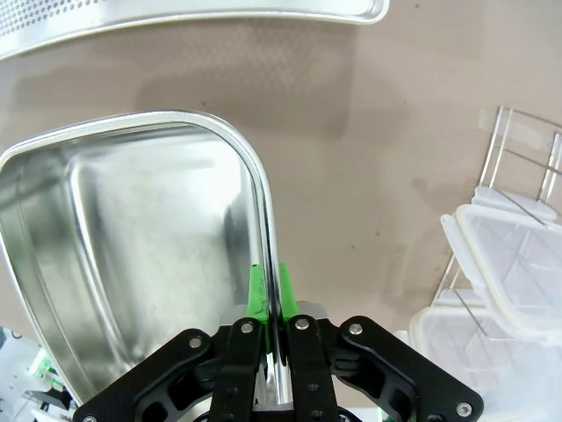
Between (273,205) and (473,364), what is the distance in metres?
0.251

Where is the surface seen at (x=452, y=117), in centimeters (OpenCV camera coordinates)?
(15.0, -8.7, 24.6)

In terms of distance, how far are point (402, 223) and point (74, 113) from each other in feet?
1.108

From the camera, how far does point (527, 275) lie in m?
0.177

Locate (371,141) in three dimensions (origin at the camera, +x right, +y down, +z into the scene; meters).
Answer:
(0.076, -0.063, 0.260)

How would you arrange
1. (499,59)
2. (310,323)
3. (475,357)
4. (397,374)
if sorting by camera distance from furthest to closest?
(475,357) > (499,59) > (310,323) > (397,374)

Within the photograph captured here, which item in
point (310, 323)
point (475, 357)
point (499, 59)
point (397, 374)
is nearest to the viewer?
point (397, 374)

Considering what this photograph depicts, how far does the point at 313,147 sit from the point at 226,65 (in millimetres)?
99

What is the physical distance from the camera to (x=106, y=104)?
0.254 meters

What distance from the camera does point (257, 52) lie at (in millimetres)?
234

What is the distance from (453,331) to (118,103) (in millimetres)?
390

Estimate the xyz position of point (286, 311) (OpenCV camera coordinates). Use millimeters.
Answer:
(2, 36, 118)

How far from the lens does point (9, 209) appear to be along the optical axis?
0.486 ft

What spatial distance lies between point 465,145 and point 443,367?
0.202 metres

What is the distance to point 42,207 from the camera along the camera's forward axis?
6.80 inches

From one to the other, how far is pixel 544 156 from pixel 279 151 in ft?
0.912

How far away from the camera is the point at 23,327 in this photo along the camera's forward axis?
1.300 ft

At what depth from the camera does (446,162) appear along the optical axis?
0.263m

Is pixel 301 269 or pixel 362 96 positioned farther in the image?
pixel 301 269

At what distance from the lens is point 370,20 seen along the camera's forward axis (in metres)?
0.218

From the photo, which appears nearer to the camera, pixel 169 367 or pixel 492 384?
pixel 169 367

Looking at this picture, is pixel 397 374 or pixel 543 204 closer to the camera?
pixel 397 374

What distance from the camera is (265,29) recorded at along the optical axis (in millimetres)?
226
